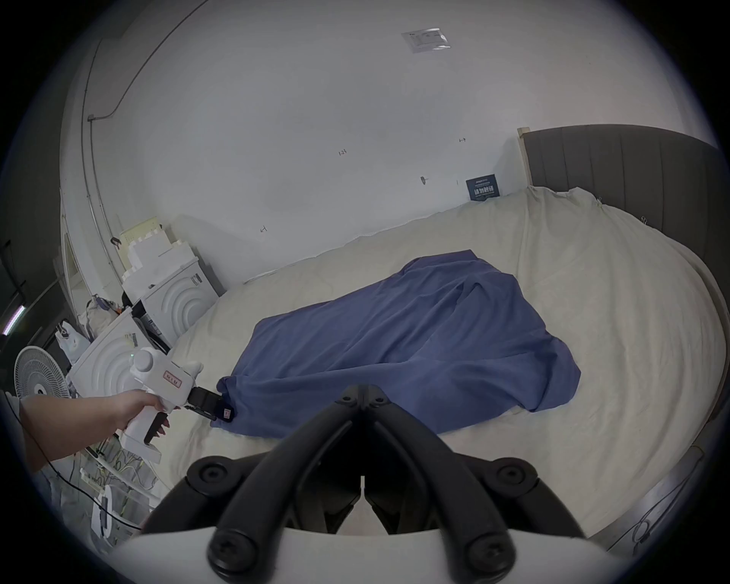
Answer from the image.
Work out how far the spot at (x=405, y=311) is from the camera's viewpoint.
Around 39.2 centimetres.
From the camera's point of view, is the spot at (x=253, y=219) more than 200 centimetres away? Answer yes or no.
No.
what is distance of the spot at (x=508, y=447) to the camera
Around 15.4 centimetres.
In terms of distance from the camera, by what margin does the spot at (x=232, y=196) exceed the spot at (x=342, y=367)?
Around 78.7 centimetres.
